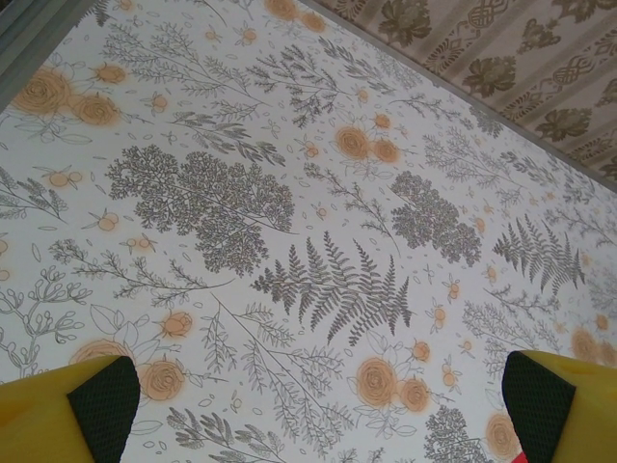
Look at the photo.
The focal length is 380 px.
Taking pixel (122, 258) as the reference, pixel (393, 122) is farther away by 6in.
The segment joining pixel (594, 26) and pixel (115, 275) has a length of 22in.
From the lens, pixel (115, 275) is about 11in away.
